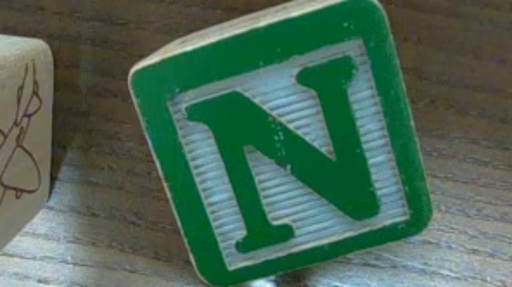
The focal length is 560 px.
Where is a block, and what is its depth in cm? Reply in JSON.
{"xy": [268, 97], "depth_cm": 6.4}
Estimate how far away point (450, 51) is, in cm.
9.2
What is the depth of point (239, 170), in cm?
6.6
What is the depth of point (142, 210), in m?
0.100
